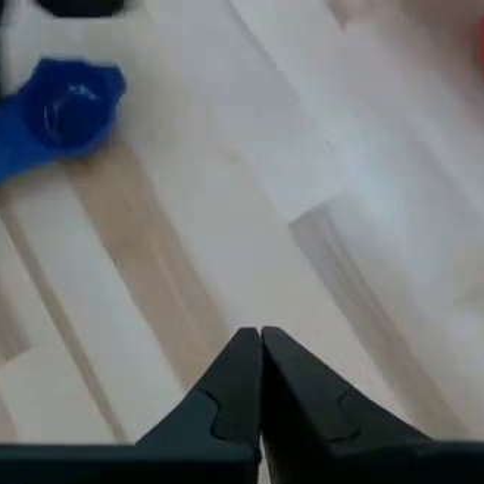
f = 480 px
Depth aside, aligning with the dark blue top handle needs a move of 98 mm to the left and 37 mm up.
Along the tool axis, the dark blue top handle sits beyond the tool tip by 175 mm.
